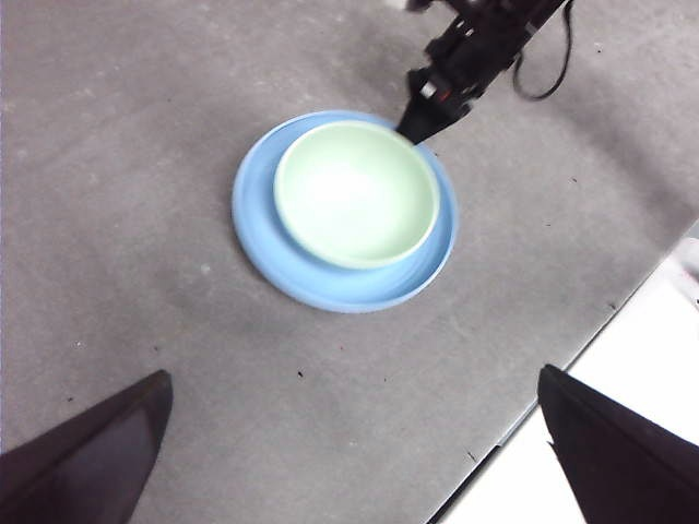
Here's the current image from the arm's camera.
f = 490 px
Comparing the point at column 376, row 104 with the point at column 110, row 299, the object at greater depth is the point at column 376, row 104.
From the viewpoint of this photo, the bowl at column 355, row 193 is 19 in away.
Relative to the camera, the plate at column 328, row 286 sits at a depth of 17 in.
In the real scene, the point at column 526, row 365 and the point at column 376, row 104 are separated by 14 in, point to point.
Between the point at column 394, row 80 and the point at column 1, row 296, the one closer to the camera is the point at column 1, row 296.
